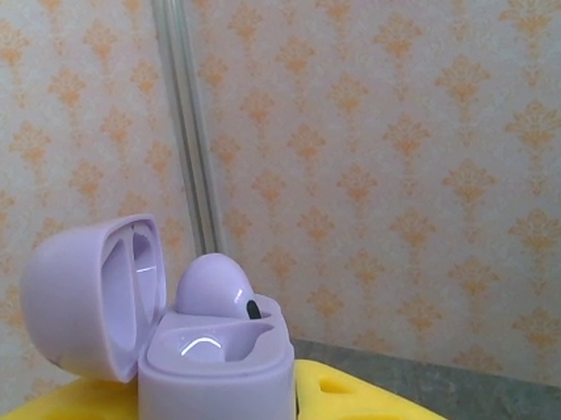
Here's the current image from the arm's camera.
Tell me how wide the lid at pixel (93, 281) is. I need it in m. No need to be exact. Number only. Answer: 0.02
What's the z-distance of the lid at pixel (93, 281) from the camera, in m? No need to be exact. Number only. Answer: 0.06
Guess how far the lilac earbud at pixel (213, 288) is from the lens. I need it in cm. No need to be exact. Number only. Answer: 8
